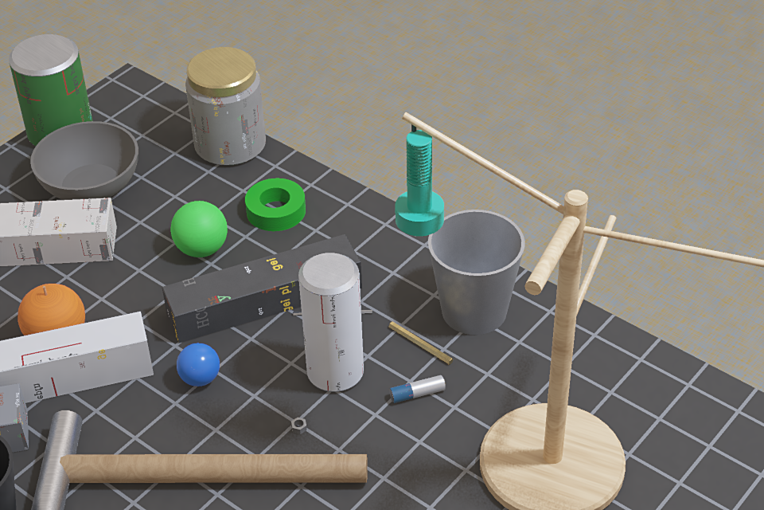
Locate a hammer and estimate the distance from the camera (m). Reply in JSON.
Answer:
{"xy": [176, 466], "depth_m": 1.258}

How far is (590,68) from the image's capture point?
3.16 metres

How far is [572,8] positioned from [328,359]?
217.5 centimetres

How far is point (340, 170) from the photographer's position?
9.625 feet

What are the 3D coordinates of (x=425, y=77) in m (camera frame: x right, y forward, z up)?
(0.094, 3.151, 0.383)

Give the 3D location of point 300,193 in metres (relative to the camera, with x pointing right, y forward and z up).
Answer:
(-0.085, 1.522, 0.064)

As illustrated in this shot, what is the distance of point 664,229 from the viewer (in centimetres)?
278.4

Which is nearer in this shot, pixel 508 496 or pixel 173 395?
pixel 508 496

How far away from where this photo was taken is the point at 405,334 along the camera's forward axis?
1.39 meters

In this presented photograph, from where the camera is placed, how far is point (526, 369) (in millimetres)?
1362

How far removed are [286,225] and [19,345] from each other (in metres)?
0.31

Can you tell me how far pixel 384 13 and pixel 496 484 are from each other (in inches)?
87.25

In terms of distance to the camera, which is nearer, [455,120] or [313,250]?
[313,250]

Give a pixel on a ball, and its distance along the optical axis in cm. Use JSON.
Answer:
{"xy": [197, 364], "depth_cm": 132.9}

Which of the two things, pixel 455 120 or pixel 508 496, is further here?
pixel 455 120

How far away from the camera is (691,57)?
3.18m

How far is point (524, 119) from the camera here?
303.7 cm

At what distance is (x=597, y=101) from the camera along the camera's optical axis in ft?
10.09

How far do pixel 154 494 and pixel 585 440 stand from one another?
0.38 metres
